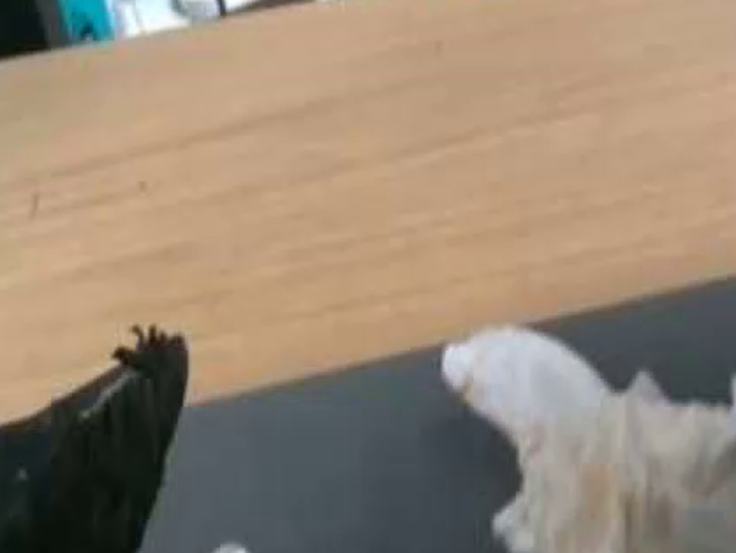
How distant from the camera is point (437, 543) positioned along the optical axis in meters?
0.163

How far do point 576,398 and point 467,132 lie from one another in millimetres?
145

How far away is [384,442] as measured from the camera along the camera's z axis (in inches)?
7.34

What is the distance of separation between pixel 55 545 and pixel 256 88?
10.92 inches

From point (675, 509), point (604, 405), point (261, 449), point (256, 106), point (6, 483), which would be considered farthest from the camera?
point (256, 106)

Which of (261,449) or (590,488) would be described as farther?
(261,449)

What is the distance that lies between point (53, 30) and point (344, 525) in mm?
489

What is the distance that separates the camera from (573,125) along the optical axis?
290 mm

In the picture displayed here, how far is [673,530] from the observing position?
130 millimetres

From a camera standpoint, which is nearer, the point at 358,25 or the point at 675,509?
the point at 675,509

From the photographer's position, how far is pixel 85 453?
0.097m

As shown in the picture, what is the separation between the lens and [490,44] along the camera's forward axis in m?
0.355

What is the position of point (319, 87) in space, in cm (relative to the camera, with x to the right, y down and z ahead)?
(-1.7, -5.6, 34.7)

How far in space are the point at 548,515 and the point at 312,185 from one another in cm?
15.9

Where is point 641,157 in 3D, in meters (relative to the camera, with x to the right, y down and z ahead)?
(0.087, -0.029, 0.266)

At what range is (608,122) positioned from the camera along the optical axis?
0.945 ft

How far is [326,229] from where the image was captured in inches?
10.37

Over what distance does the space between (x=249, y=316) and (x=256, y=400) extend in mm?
33

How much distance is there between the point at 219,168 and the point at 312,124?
3.7cm

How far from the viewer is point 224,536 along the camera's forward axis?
17.5 centimetres

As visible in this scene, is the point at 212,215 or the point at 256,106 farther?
the point at 256,106

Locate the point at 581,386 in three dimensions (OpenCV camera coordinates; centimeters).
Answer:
(4.3, 1.6, 16.6)

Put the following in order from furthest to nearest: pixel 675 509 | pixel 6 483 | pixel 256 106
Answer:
pixel 256 106
pixel 675 509
pixel 6 483
